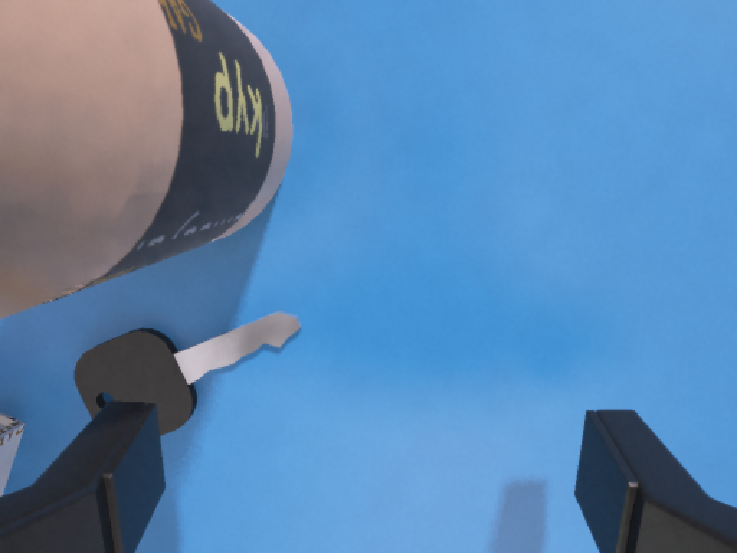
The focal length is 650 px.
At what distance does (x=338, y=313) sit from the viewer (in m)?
0.135

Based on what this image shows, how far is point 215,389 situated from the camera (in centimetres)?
14.1

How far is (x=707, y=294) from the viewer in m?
0.128

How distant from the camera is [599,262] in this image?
5.05 inches

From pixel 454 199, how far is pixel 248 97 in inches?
1.91

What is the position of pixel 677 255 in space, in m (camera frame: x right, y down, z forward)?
(0.060, -0.004, 0.127)

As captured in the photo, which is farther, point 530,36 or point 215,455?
point 215,455

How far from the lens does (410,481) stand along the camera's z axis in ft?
0.460

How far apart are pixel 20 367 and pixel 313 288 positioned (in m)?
0.069

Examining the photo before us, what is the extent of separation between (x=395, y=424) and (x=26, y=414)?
3.26 inches

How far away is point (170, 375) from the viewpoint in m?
0.138

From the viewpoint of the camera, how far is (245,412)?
0.462 ft

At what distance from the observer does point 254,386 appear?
0.458 feet

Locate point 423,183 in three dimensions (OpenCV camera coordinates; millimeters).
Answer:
(11, -18, 129)

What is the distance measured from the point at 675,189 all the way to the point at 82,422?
13.4 centimetres

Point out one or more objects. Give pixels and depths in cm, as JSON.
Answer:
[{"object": "bottle", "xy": [128, 138], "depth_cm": 6.2}, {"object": "key", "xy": [169, 369], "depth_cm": 13.8}]
